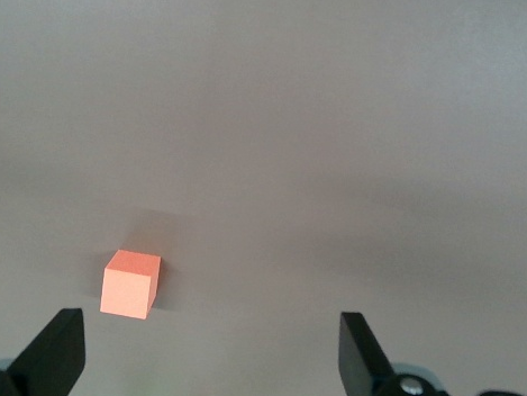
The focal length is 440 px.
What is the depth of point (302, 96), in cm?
55.2
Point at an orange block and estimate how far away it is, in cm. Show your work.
Location: (130, 272)
Endpoints: (124, 315), (135, 252)
Size in the image = √((135 - 124)² + (315 - 252)²) = 64 px
Actual size ≈ 8.2 cm
Distance from the camera = focal length × actual size / size in the image = 440 × 8.2 / 64 = 56.4 cm
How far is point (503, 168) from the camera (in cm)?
56.8
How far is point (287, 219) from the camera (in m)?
0.591
